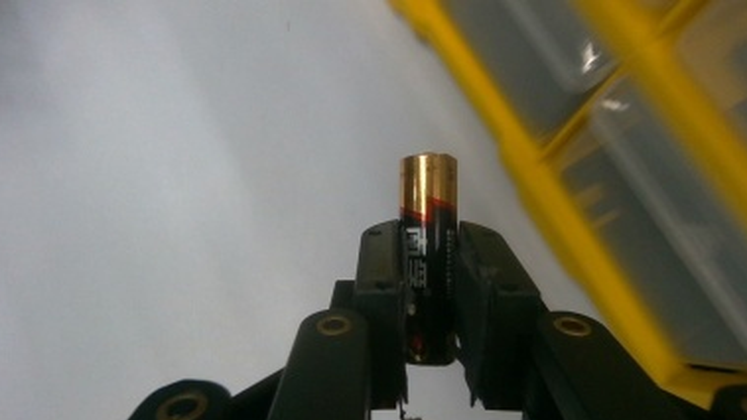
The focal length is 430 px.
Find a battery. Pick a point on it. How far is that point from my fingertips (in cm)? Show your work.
Where the fingertips would meet: pixel (419, 261), depth ≈ 11.2 cm
Battery: pixel (428, 168), depth ≈ 8.7 cm
Forward = object depth - fingertip depth = 8.7 - 11.2 = -2.5 cm
Right of the fingertips ≈ 0.0 cm
Down from the fingertips ≈ -2.0 cm
Straight-line distance = sqrt(forward^2 + right^2 + down^2) = sqrt((-2.5)^2 + 0.0^2 + (-2.0)^2) = 3.2 cm
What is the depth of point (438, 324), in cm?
8.9
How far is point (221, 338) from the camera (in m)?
0.226
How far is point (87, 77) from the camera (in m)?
0.257
